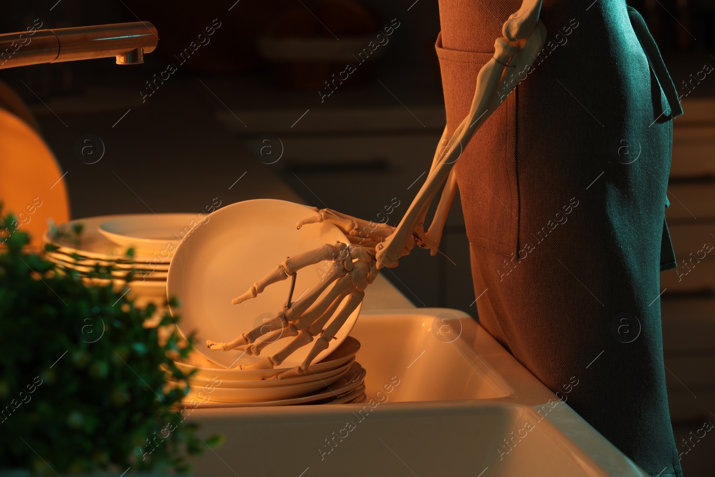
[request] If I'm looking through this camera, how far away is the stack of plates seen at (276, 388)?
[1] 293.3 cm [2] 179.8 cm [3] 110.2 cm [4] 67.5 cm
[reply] [3] 110.2 cm
